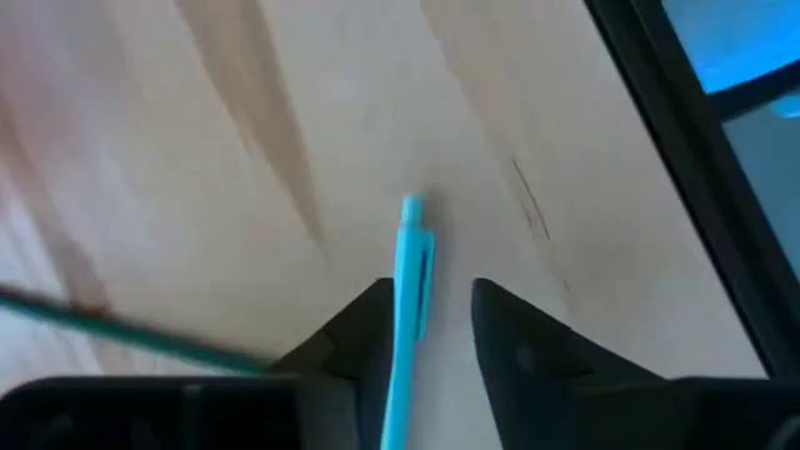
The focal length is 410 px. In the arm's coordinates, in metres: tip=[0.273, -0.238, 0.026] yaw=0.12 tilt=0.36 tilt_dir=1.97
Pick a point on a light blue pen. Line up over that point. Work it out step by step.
Light blue pen: pixel (415, 238)
Going straight down, the gripper lands at: (441, 281)
Error right in the picture ≈ -0.009 m
Error up in the picture ≈ 0.016 m
Picture right, in the arm's axes = (cos(yaw), sin(yaw)) = (cos(0.12), sin(0.12)) = (0.993, 0.120)
Picture up, in the arm's axes = (-sin(yaw), cos(yaw)) = (-0.120, 0.993)
Move = error right * picture right + error up * picture up = -0.009 * (0.993, 0.120) + 0.016 * (-0.120, 0.993) = (-0.011, 0.015) m
Target = tip + move = (0.273, -0.238) + (-0.011, 0.015) = (0.262, -0.223) m
Distance to move = sqrt((-0.011)^2 + 0.015^2) = 0.019 m
Lined up before the move (within 0.02 m)? 0.019 < 0.02, so yes
